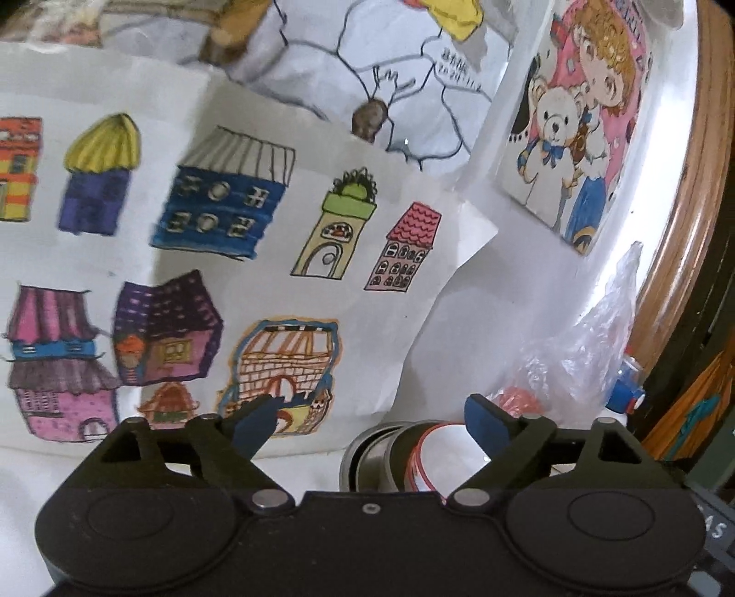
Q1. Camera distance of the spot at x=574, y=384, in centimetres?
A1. 29.9 centimetres

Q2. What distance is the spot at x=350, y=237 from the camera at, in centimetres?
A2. 19.1 centimetres

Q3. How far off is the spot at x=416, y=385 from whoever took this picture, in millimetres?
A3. 300 millimetres

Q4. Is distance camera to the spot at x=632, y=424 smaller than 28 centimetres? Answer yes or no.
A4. no

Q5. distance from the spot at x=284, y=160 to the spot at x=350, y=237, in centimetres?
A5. 6.0 centimetres

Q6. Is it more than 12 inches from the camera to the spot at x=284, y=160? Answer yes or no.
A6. no

